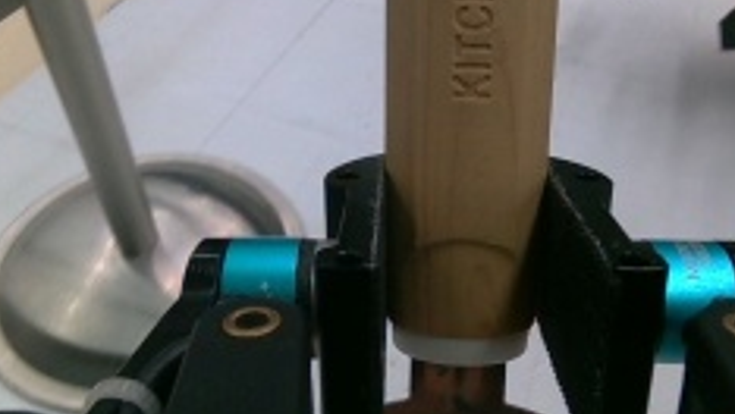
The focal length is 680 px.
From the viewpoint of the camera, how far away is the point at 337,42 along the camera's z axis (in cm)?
45.7

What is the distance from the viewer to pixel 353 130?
0.40m

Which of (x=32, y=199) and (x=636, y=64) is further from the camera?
(x=636, y=64)

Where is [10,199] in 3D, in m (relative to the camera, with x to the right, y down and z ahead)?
(-0.180, -0.004, 0.351)

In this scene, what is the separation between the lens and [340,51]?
17.70 inches

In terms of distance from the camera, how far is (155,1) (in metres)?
0.48

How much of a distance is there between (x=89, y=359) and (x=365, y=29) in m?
0.28

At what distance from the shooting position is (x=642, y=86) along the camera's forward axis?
0.44 meters

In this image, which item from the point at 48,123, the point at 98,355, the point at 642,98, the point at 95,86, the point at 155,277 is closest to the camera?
the point at 95,86

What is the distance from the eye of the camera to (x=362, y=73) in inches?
17.10

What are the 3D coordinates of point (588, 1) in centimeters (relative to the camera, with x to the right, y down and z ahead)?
(16.8, -15.6, 50.5)

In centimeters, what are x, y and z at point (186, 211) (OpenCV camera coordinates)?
(-8.8, 0.2, 33.8)

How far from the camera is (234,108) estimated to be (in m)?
0.41

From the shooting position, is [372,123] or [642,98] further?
[642,98]

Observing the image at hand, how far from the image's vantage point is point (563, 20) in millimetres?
485

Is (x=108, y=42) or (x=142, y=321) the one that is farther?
(x=108, y=42)

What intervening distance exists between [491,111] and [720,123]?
0.39 m

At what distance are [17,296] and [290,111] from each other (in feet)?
0.58

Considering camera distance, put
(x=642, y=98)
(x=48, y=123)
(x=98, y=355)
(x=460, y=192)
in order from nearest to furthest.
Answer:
(x=460, y=192) → (x=98, y=355) → (x=48, y=123) → (x=642, y=98)

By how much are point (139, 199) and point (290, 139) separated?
0.11 meters

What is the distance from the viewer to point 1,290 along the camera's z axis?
1.010ft

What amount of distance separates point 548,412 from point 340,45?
0.28 m

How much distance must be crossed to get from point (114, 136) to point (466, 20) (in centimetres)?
21.1
